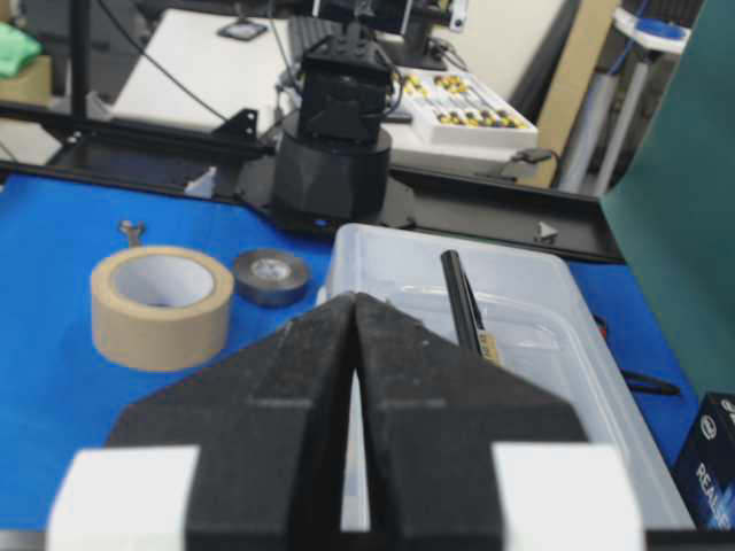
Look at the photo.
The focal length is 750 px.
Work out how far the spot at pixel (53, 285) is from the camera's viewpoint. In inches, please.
Roughly 25.0 inches.
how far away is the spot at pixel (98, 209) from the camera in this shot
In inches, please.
Roughly 29.9 inches.
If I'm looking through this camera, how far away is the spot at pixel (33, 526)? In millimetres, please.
Roughly 434 millimetres.
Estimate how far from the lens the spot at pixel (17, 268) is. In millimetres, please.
Roughly 648 millimetres.
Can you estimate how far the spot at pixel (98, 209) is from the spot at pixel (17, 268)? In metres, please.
Roughly 0.132 metres.
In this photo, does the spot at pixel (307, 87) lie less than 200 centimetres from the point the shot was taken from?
Yes.
